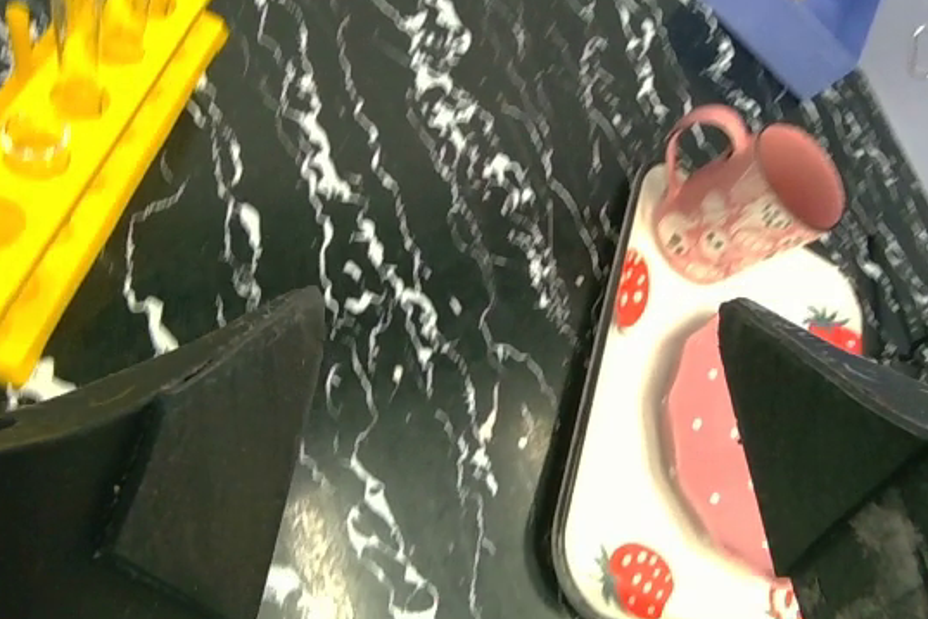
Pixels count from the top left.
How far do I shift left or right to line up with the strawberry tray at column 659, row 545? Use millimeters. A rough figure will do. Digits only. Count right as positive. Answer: +83
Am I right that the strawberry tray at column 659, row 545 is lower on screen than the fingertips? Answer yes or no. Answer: yes
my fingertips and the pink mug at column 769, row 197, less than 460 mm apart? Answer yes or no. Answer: yes
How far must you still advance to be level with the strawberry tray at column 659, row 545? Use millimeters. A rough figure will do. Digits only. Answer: 41
